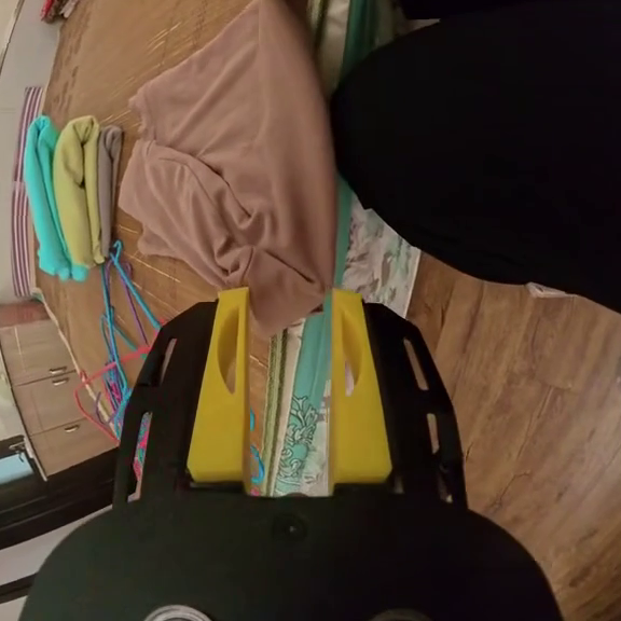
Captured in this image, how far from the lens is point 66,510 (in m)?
1.68

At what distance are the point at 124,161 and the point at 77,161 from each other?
0.240 feet

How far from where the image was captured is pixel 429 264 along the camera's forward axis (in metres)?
0.64

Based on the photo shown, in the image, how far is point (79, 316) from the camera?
2.216 feet

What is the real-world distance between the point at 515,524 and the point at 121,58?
4.572ft

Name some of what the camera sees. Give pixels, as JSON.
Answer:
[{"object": "bamboo mat", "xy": [130, 15]}, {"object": "brown shirt", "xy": [235, 161]}]

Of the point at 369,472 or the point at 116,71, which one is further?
the point at 116,71

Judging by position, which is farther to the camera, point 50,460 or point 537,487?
point 50,460

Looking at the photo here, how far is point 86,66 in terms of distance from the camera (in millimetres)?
497

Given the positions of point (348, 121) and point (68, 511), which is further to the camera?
point (68, 511)

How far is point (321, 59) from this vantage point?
0.16m

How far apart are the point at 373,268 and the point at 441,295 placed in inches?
16.50

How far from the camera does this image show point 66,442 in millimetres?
1365

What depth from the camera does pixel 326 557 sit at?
4.3 centimetres

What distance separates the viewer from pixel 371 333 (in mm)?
100

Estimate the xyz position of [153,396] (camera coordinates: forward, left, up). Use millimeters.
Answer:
(78, 44, -25)

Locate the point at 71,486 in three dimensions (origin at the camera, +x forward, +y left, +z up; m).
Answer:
(1.796, 1.950, -1.496)

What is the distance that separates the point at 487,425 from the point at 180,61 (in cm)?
86.4
